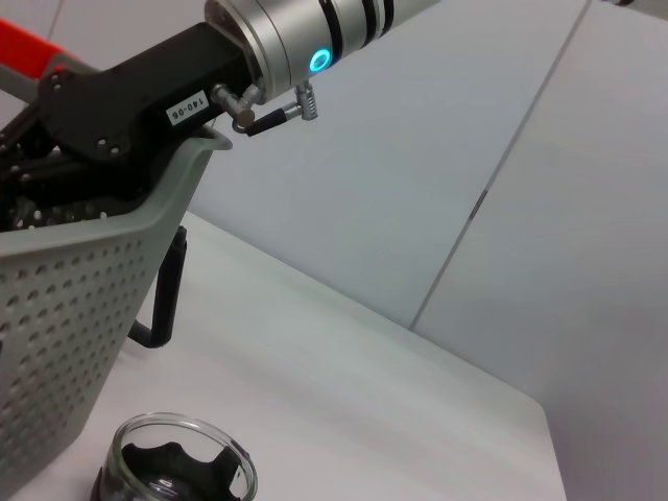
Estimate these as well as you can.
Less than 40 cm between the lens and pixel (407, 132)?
nope
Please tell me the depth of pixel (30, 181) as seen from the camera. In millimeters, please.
~299 mm
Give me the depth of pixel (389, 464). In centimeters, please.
~50.6 cm
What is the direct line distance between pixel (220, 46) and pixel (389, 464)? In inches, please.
~13.6 in
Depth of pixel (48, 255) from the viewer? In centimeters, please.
~21.9 cm
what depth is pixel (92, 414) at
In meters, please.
~0.390 m
